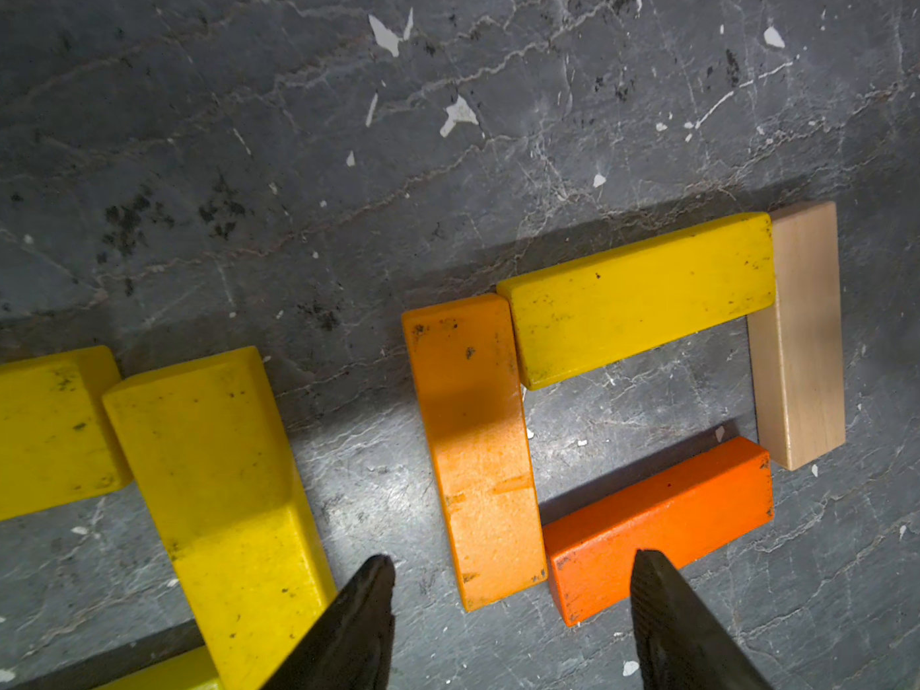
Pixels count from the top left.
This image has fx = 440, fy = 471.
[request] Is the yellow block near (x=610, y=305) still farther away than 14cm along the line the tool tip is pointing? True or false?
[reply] False.
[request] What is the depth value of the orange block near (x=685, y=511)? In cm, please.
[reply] 15.4cm.
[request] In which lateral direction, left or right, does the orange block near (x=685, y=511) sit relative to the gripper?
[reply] Right.
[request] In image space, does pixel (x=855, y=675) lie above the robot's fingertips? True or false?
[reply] False.
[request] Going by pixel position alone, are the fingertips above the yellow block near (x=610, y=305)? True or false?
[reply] False.
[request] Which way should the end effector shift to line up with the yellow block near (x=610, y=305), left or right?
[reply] Right.
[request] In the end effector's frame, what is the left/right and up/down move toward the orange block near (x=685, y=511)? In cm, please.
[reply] 6.0cm right, then 3.2cm down.
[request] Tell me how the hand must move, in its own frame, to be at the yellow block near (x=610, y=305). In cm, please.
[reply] 2.8cm right, then 3.7cm up, then 5.7cm forward.
